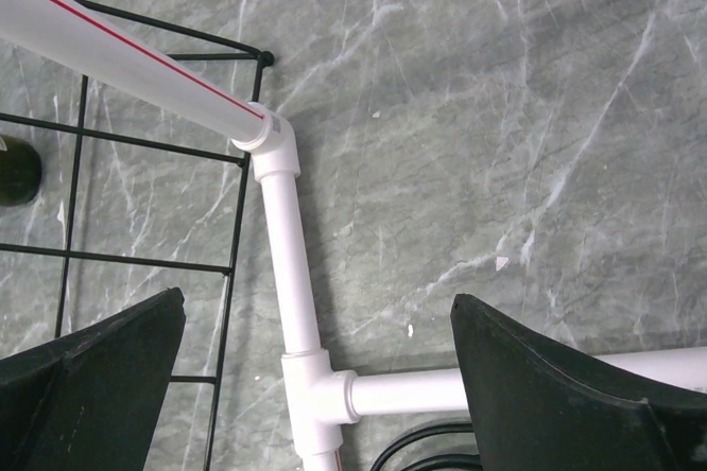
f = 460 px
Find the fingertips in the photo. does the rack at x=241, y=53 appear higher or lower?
Higher

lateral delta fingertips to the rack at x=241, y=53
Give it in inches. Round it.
Left by 3 inches

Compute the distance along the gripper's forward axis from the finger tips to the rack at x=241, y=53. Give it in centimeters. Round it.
28 centimeters

